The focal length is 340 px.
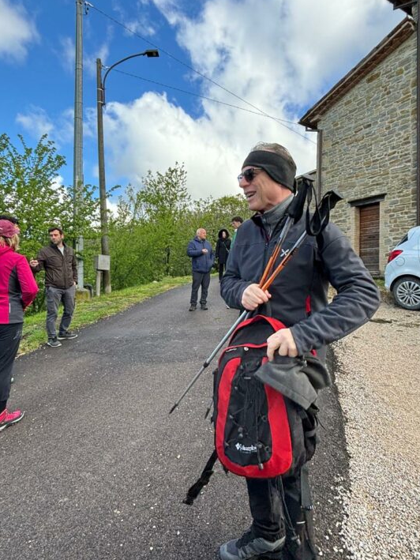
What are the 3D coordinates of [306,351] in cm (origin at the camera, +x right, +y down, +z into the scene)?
(38, 27, 130)

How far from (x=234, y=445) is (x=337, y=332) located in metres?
0.64

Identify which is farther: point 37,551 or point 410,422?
point 410,422

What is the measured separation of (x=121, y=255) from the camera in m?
19.0

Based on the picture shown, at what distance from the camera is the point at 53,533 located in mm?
2088

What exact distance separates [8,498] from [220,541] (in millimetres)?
1524

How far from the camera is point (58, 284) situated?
20.6 feet

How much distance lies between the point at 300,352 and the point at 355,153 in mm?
14281

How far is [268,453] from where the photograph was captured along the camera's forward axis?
1353mm

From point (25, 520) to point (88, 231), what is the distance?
9.85 meters

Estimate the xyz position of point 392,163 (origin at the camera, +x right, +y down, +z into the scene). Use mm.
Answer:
(6739, -4303, 12031)

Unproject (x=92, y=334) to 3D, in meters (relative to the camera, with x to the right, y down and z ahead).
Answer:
(-2.30, 1.07, 6.84)

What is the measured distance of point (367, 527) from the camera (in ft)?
6.40

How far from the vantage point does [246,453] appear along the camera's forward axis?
4.59 ft

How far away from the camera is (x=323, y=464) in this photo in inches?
100

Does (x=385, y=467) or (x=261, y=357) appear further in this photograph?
(x=385, y=467)

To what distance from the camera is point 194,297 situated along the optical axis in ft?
28.2

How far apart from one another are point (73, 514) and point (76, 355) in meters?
3.59

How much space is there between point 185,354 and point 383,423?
9.85 ft

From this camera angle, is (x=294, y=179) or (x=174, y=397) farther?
(x=174, y=397)

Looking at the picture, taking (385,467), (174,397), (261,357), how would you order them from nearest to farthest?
(261,357), (385,467), (174,397)

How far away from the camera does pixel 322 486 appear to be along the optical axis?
7.57 ft

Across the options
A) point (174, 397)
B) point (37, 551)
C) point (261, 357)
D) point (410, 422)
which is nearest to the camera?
point (261, 357)
